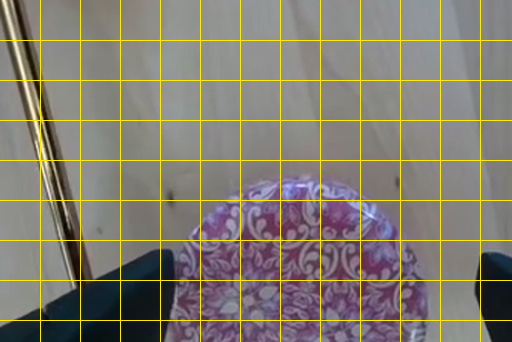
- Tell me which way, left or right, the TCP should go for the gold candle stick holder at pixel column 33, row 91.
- left
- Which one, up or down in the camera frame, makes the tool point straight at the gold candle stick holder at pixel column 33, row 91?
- up
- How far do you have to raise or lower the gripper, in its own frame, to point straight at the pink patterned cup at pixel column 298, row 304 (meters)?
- down by 0.008 m
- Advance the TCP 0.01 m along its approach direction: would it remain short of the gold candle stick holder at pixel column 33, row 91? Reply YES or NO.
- YES
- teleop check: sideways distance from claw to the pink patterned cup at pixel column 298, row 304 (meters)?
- left by 0.005 m
